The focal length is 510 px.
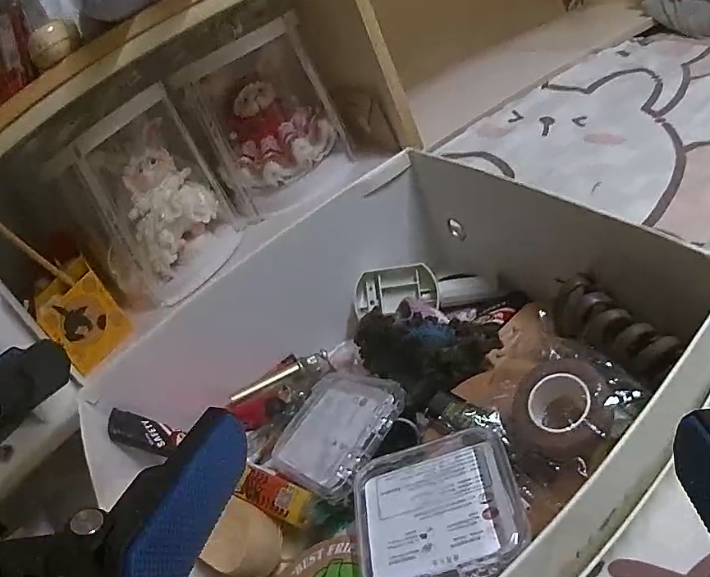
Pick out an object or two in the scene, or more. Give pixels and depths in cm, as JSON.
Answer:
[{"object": "white box", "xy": [648, 351], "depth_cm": 21.2}, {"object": "tape roll", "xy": [561, 405], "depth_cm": 21.1}]

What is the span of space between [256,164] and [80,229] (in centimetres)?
25.7

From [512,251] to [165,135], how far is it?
41.5cm

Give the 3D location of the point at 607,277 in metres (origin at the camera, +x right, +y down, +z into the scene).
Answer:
(0.144, -0.005, 0.264)

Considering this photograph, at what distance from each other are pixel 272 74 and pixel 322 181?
0.502 feet

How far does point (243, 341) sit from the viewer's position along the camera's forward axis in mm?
361

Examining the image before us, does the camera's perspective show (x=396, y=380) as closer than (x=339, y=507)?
No

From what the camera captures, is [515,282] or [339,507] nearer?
[339,507]

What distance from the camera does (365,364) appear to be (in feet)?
1.062

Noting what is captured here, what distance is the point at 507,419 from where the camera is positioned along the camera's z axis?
225mm

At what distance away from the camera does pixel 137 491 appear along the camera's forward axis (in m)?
0.085

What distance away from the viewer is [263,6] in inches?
20.13

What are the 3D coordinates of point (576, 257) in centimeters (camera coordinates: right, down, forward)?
(13.1, -1.8, 28.0)

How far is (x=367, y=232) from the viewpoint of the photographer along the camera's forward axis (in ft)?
1.265

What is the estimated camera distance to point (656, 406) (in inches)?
6.40

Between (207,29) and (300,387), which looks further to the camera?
(207,29)

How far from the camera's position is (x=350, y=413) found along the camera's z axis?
0.279 m

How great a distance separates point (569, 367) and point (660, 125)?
438 mm
